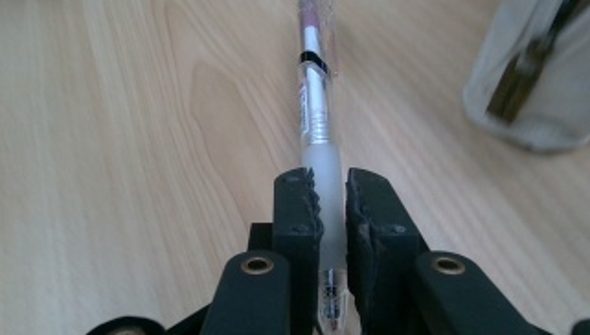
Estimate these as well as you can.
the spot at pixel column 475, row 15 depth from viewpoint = 18.8 cm.
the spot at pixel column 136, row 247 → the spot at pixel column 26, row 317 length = 4.0 cm.
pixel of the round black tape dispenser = Not found.
